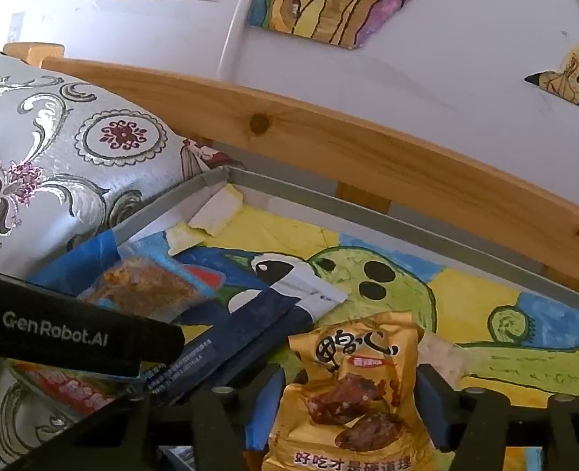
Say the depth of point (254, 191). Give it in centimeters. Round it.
36 cm
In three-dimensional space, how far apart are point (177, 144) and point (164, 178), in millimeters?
42 mm
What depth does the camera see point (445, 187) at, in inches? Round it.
12 in
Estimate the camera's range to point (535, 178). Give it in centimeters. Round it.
33 cm
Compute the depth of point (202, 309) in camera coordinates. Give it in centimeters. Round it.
25 cm
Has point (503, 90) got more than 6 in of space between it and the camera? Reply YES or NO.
YES
